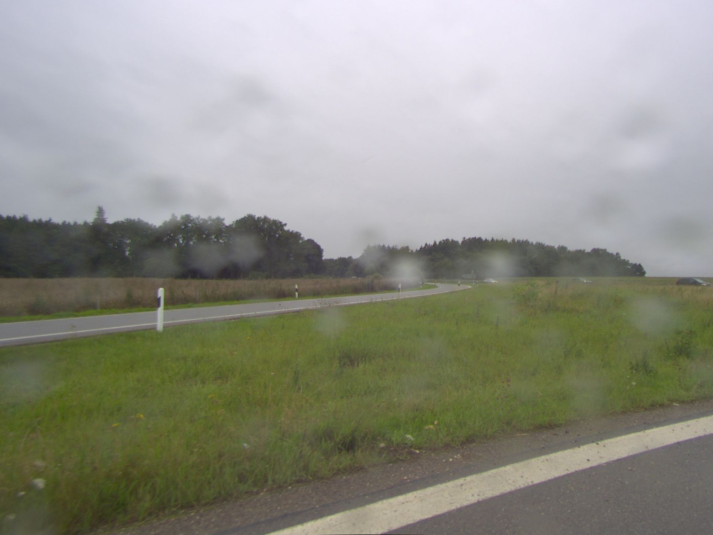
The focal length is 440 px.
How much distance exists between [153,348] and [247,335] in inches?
99.7

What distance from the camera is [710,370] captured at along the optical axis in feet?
19.2

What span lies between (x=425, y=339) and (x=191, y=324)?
6.37 metres

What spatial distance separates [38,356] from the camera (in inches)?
300

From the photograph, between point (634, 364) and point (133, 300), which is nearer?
point (634, 364)

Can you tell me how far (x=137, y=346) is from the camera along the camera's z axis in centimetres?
838

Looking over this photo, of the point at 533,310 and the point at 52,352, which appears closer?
the point at 52,352

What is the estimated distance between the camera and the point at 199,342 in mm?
9415

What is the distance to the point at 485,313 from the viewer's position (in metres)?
12.0

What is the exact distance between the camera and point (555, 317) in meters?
11.1

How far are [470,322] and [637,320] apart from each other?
14.0ft

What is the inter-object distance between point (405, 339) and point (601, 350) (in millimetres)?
3627

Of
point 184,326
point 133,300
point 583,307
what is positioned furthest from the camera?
point 133,300

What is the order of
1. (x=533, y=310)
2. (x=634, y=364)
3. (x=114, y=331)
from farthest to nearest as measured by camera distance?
(x=533, y=310), (x=114, y=331), (x=634, y=364)

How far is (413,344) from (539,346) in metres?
2.47

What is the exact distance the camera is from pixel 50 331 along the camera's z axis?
10099 millimetres

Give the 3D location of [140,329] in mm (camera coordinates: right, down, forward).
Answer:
(-4869, 1349, 10138)

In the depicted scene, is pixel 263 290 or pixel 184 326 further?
pixel 263 290

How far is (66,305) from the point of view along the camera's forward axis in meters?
19.9

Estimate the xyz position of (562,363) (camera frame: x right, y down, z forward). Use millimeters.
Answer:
(3475, 1551, 7246)

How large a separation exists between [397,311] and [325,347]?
6012mm

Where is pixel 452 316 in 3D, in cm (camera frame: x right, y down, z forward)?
(236, 116, 1069)

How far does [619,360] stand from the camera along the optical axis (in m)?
7.31
